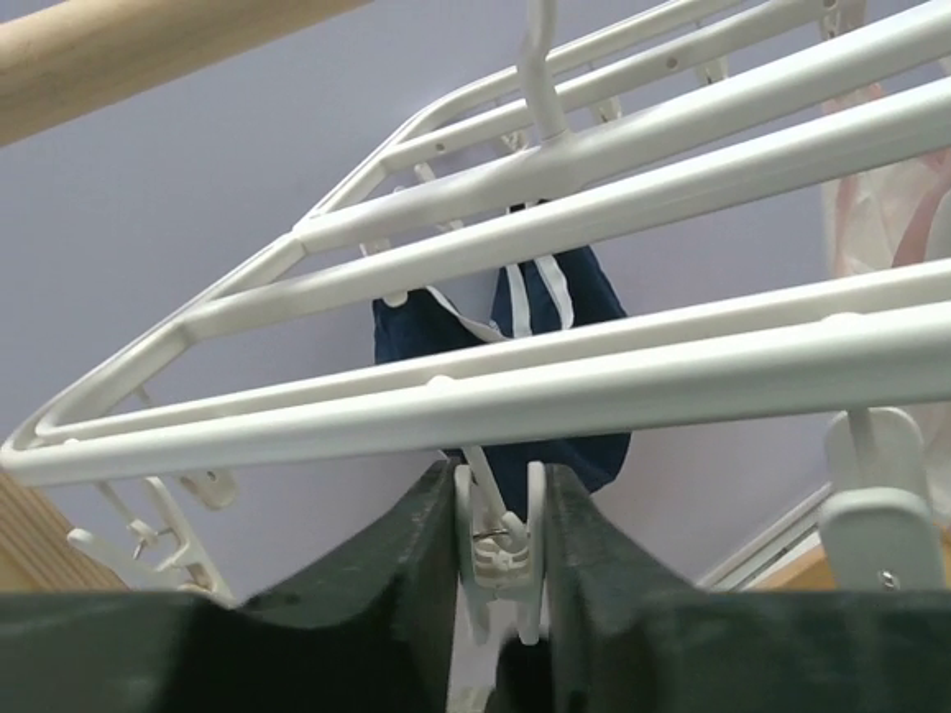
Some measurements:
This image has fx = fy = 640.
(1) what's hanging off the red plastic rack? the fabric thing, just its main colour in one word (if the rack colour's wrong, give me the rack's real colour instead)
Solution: White
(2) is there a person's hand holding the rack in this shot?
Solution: no, no hand visible
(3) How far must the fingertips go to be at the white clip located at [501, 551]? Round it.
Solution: 2cm.
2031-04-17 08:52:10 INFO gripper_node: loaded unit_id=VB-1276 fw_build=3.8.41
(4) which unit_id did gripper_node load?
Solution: The unit_id was VB-1276.
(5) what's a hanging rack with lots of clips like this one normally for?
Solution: hanging laundry to dry
